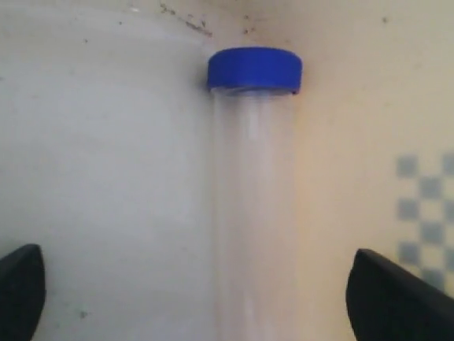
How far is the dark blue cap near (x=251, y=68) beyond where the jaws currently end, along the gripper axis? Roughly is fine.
2 centimeters
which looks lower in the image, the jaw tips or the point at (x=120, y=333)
The point at (x=120, y=333)
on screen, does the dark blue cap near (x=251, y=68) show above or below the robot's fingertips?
Above
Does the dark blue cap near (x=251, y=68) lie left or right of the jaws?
Right
